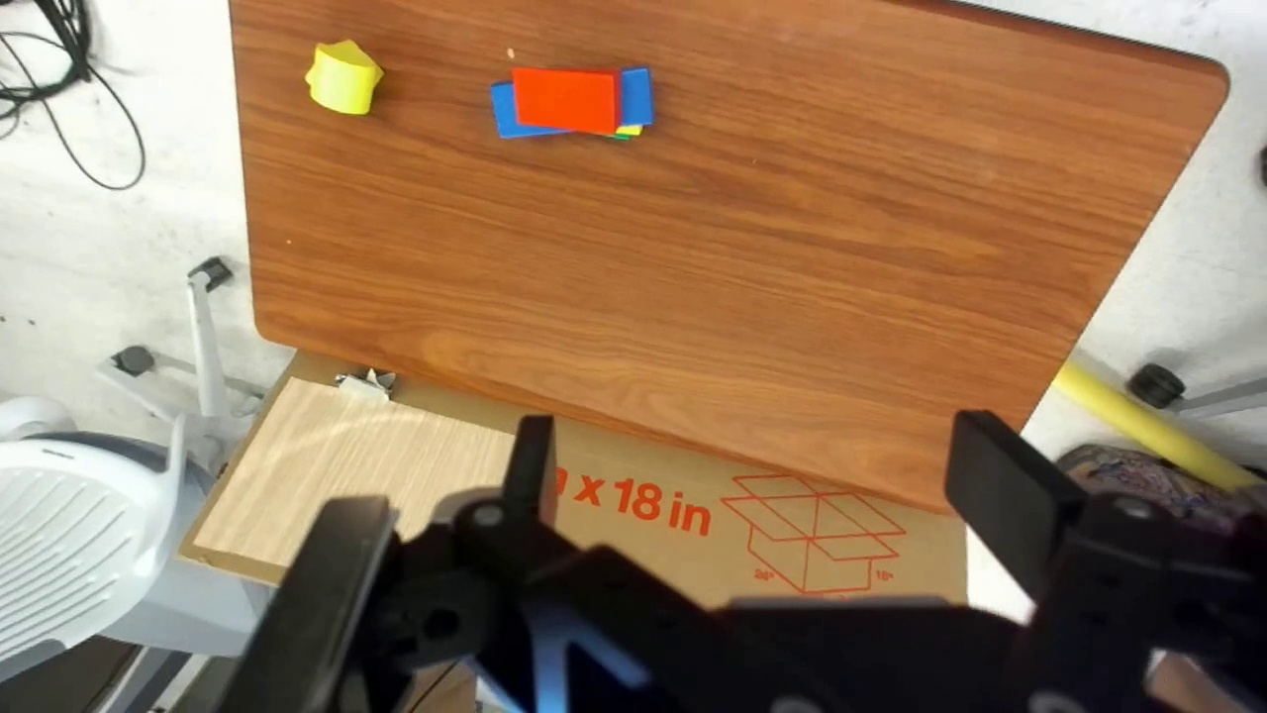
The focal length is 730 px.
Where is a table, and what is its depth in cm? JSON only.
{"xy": [743, 267], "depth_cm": 50.2}
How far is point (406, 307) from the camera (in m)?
0.567
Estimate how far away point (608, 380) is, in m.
0.566
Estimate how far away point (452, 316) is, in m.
0.563
